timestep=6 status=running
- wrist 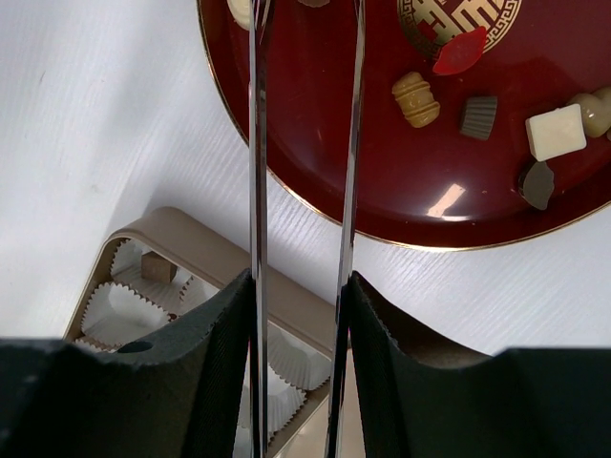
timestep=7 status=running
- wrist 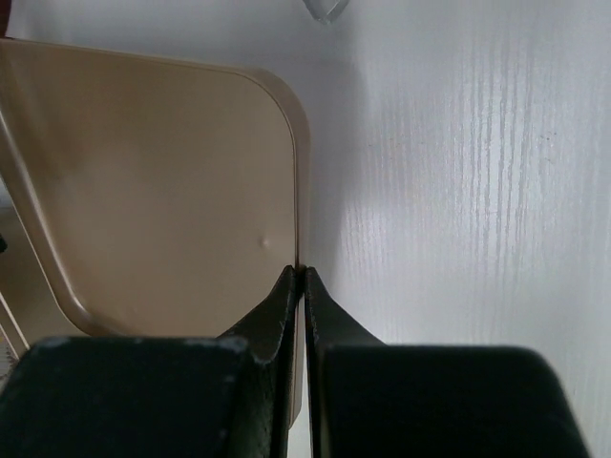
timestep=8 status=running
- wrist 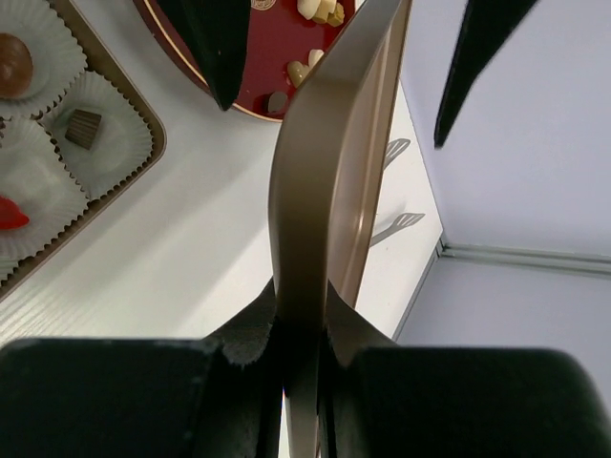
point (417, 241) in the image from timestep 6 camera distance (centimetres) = 25
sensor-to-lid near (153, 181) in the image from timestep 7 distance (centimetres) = 18
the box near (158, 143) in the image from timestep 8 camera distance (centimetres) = 26
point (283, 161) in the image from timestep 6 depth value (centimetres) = 25
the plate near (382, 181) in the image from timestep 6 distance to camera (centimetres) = 25
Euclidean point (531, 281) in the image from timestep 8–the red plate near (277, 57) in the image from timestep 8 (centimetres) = 64
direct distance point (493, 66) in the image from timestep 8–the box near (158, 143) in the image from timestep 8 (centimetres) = 51
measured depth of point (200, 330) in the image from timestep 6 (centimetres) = 9
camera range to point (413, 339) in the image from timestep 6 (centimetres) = 8
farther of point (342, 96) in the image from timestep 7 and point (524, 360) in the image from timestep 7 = point (342, 96) in the image from timestep 7
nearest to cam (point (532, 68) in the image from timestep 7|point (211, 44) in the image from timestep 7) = point (532, 68) in the image from timestep 7
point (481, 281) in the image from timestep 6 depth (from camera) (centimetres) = 27
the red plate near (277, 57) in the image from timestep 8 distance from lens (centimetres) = 40
